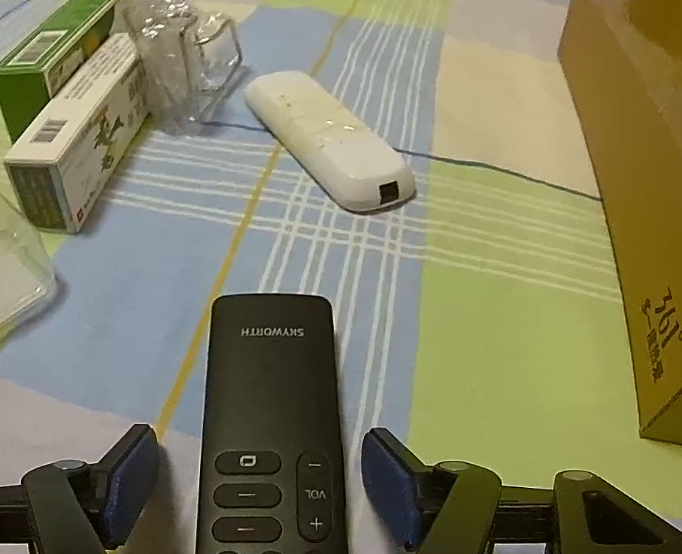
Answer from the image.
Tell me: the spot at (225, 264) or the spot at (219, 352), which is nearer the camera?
The spot at (219, 352)
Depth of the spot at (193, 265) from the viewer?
21.2 centimetres
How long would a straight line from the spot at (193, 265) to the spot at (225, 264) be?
1.2 centimetres
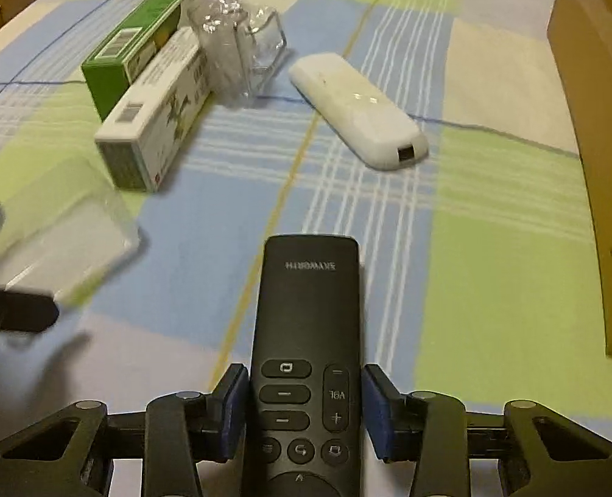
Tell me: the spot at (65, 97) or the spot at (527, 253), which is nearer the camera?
The spot at (527, 253)
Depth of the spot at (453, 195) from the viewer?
22.8 centimetres
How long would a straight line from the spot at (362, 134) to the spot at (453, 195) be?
5.8 centimetres
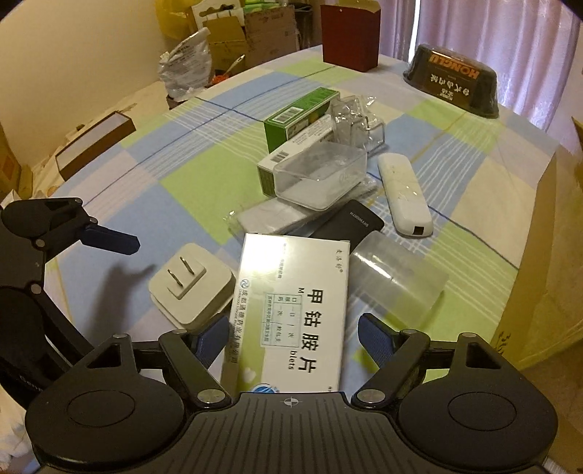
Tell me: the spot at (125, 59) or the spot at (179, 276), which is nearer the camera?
The spot at (179, 276)
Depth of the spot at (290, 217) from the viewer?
23.1 centimetres
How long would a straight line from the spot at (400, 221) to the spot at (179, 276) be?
19.2 centimetres
